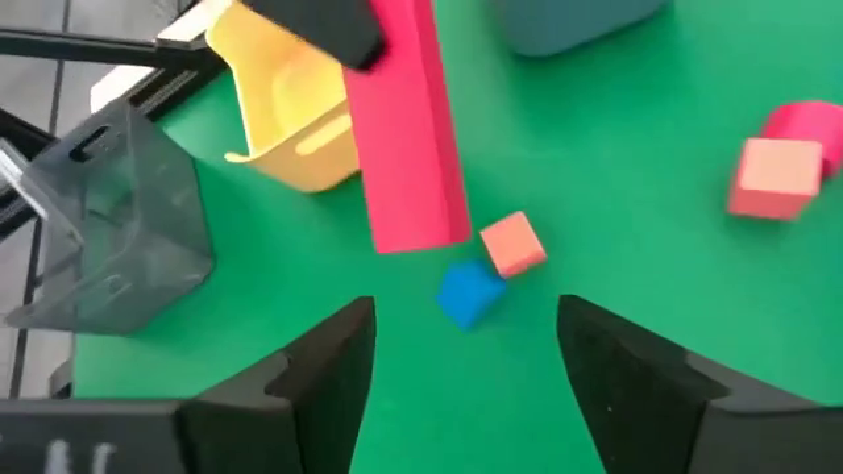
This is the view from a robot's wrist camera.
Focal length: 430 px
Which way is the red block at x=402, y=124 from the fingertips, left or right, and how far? left by 1.6 cm
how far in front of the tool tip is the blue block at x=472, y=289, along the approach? ~13.6 cm
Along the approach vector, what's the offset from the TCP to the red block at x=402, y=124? ~2.0 cm
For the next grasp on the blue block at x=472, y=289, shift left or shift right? right
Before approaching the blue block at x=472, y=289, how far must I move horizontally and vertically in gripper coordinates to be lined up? right by 1.9 cm, down by 6.5 cm
